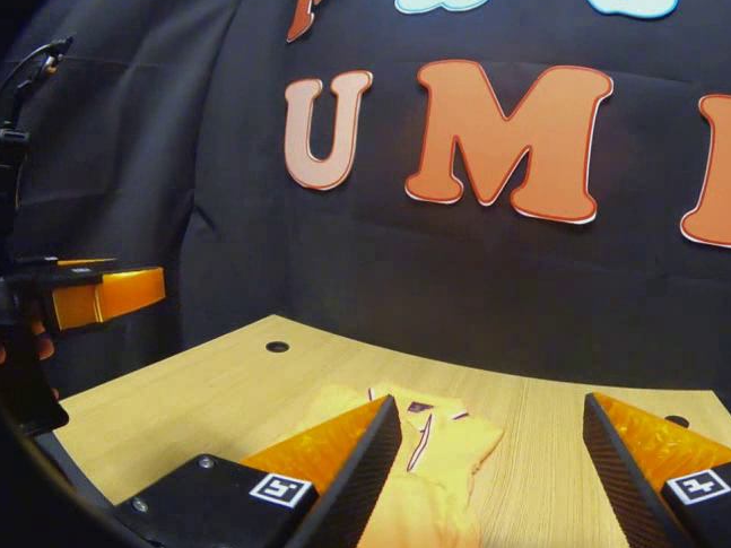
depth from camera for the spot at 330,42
66.6 cm.
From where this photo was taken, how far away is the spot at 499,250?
Around 59.4 cm.
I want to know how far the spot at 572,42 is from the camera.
I'd say 40.8 cm.
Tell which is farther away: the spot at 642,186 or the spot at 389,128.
That's the spot at 389,128.
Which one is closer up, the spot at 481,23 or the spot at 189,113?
Pretty sure it's the spot at 481,23.
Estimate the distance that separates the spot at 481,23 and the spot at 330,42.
About 35.2 cm, straight-line.
